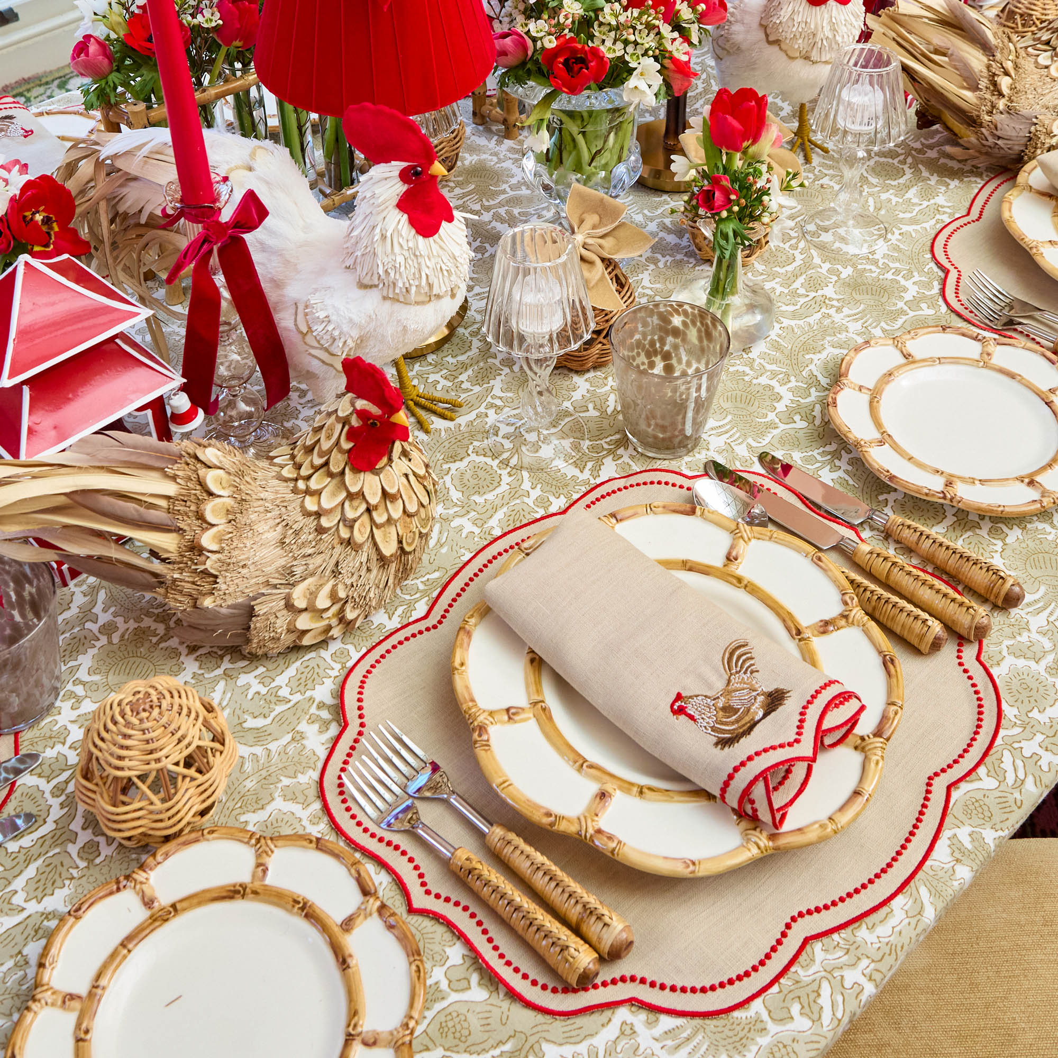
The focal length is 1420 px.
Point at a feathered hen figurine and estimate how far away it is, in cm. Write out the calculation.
Location: (324, 253)
Edge pixels: (98, 135), (460, 303)
Size in the image = √((460 − 98)² + (303 − 135)²) = 399 px
Physical size ≈ 28.0 cm
Distance from the camera = focal length × physical size ÷ size in the image = 1420 × 28.0 ÷ 399 = 99.6 cm
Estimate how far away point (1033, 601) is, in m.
0.951
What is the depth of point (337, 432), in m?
0.908
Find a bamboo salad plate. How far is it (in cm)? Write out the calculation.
Location: (626, 776)
Edge pixels: (480, 767), (886, 640)
Size in the image = √((886 − 480)² + (767 − 640)²) = 425 px
Physical size ≈ 25.6 cm
Distance from the camera = focal length × physical size ÷ size in the image = 1420 × 25.6 ÷ 425 = 85.5 cm
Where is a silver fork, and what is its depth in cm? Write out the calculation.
Location: (503, 844)
Edge pixels: (370, 732), (628, 950)
Size in the image = √((628 − 370)² + (950 − 732)²) = 338 px
Physical size ≈ 19.0 cm
Distance from the camera = focal length × physical size ÷ size in the image = 1420 × 19.0 ÷ 338 = 79.8 cm
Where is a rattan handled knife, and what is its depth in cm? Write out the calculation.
Location: (866, 556)
Edge pixels: (705, 461), (989, 630)
Size in the image = √((989 − 705)² + (630 − 461)²) = 330 px
Physical size ≈ 21.9 cm
Distance from the camera = focal length × physical size ÷ size in the image = 1420 × 21.9 ÷ 330 = 94.2 cm
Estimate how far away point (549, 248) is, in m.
0.989
